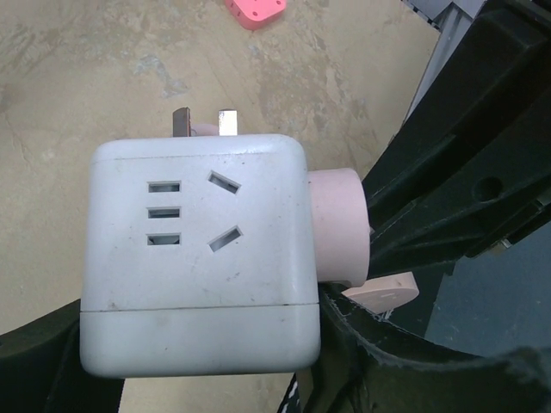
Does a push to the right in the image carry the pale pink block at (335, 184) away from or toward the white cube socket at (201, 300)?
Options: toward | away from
away from
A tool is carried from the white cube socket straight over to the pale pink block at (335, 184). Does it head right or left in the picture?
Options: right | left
right
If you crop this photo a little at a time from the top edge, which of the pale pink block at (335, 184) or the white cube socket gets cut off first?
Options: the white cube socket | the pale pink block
the pale pink block
